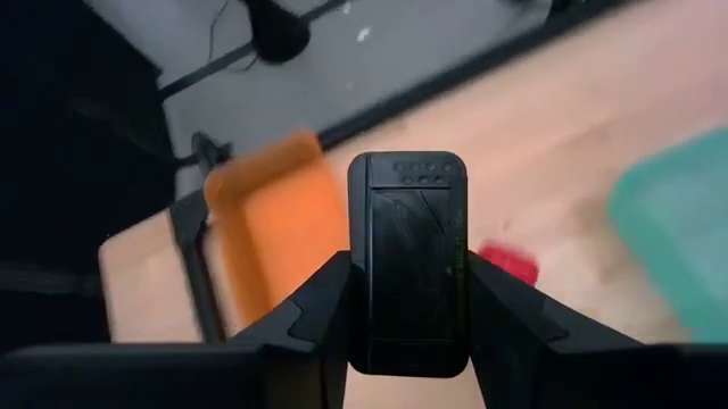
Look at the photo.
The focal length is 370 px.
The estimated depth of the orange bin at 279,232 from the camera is 42 cm.
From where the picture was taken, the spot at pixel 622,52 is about 40 cm away.
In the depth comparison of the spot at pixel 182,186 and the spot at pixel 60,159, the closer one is the spot at pixel 60,159.
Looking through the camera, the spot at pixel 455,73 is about 42 cm away.
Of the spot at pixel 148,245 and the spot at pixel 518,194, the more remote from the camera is the spot at pixel 148,245.
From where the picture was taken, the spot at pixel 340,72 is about 147 cm away.
